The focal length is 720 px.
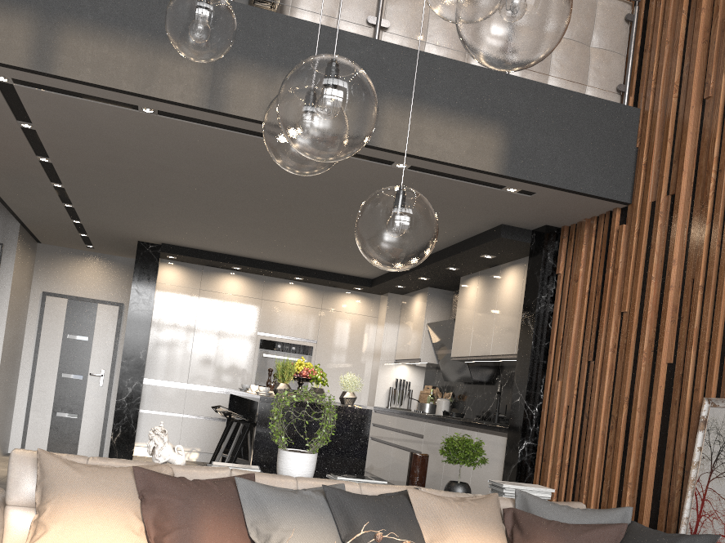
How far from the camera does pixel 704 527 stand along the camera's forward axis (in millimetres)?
3327

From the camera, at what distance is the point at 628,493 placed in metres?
4.00

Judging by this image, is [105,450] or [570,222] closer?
[570,222]

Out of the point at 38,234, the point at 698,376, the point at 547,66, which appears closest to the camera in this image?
the point at 698,376

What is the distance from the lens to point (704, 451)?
349 cm

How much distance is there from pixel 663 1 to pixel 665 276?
1772 millimetres

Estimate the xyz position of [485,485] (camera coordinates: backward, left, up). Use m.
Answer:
(-5.44, -0.97, -1.67)

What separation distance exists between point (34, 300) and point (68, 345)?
68 centimetres

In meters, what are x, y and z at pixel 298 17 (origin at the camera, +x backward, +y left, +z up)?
(-4.26, 0.36, 1.41)

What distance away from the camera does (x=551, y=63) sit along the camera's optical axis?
4.65m

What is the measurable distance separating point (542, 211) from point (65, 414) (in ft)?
21.7

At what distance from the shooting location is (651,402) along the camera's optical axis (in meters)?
4.03

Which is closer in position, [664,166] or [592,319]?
[664,166]

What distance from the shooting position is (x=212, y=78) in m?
3.95

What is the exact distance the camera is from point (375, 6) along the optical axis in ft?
14.4

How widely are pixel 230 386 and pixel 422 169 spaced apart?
4776 mm

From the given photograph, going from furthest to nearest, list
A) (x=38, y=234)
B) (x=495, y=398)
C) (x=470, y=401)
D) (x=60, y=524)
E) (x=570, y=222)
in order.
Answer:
(x=38, y=234)
(x=470, y=401)
(x=495, y=398)
(x=570, y=222)
(x=60, y=524)

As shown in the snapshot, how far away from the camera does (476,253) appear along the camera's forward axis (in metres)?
6.06

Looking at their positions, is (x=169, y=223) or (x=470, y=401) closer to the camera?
(x=169, y=223)

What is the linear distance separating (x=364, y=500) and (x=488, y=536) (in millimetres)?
628

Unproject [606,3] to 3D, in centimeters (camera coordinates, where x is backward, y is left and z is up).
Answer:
(-481, -153, 166)

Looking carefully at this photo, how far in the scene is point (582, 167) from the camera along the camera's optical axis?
453 cm

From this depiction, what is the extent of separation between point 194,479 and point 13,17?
2455 mm
